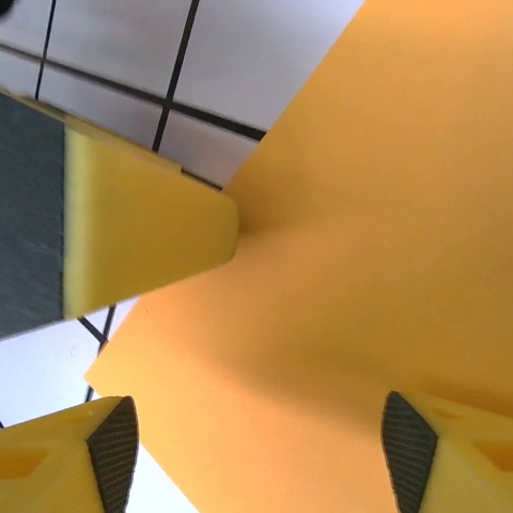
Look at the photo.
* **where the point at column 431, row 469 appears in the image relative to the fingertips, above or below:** below
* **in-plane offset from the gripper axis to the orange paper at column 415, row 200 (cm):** 3.7 right / 4.0 up
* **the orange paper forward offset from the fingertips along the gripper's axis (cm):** 2.9
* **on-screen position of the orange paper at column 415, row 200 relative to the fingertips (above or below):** above
